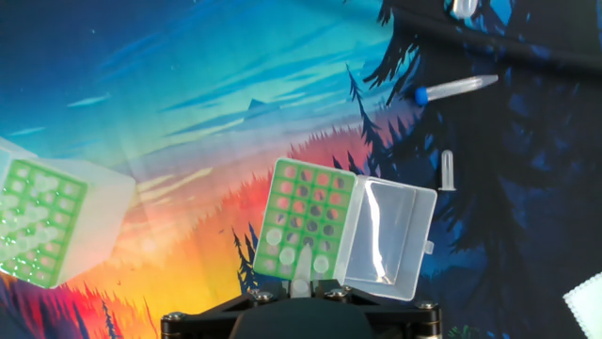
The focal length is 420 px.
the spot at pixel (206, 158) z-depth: 58.5 cm
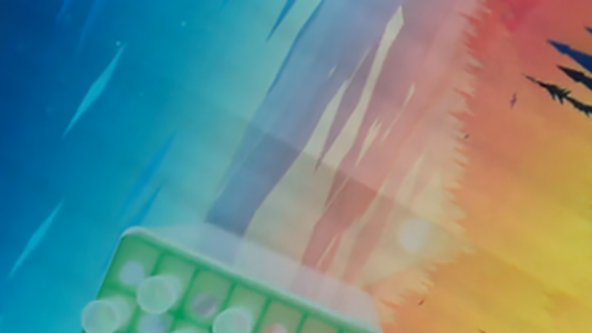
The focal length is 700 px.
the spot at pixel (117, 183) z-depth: 44.6 cm
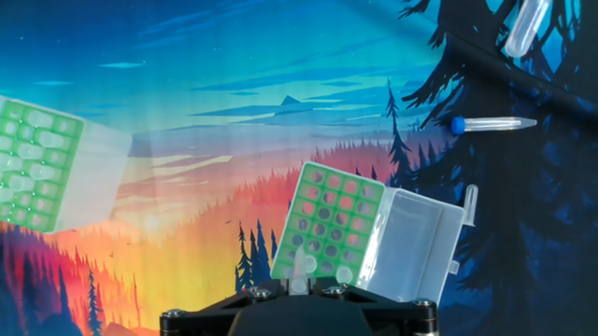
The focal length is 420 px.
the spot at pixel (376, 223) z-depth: 42.0 cm
